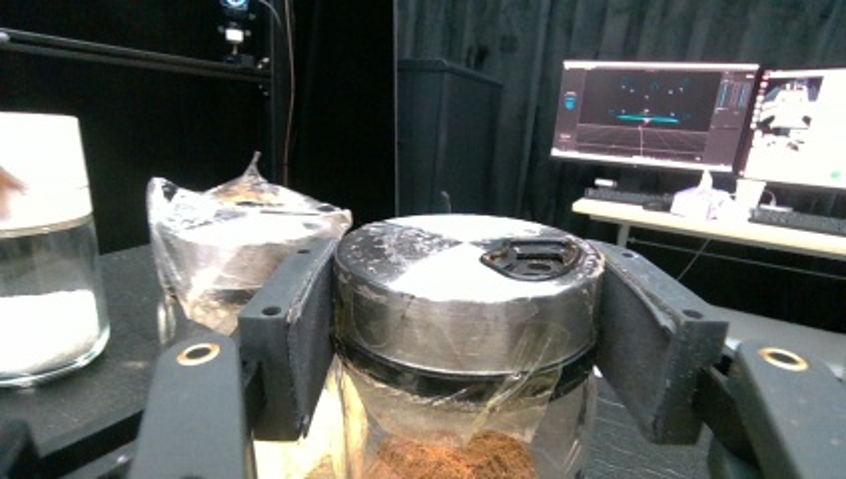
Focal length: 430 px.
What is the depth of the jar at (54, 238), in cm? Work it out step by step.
Physical size: about 12.7 cm
Opposite edges: (54, 116), (54, 376)
Apparent size = 376 - 116 = 260 px
Depth = focal length * physical size / apparent size = 430 * 12.7 / 260 = 21.0 cm
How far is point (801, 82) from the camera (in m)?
1.307
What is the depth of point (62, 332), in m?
0.211
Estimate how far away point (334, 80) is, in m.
1.348
